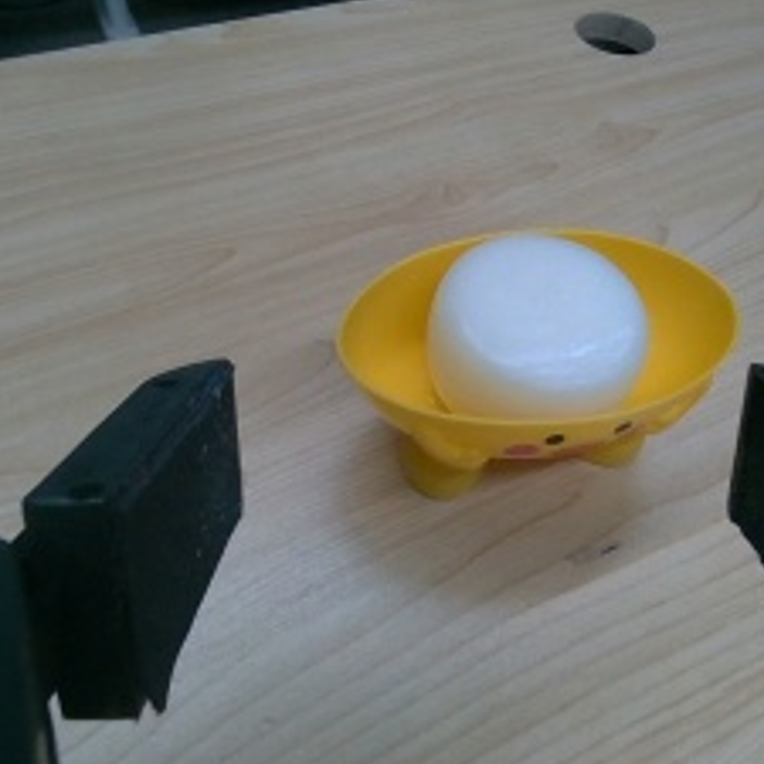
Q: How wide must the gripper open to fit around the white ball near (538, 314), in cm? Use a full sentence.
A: The width of the white ball near (538, 314) is 6.4 centimetres.
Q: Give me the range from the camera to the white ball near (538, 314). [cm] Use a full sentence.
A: Measured from the camera, the white ball near (538, 314) is 21.1 centimetres away.
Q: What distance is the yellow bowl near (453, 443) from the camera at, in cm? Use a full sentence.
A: In this image, the depth of the yellow bowl near (453, 443) is roughly 20.7 centimetres.
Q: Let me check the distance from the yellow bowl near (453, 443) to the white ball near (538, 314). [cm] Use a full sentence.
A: The vector from the yellow bowl near (453, 443) to the white ball near (538, 314) has a length of 4.4 centimetres.
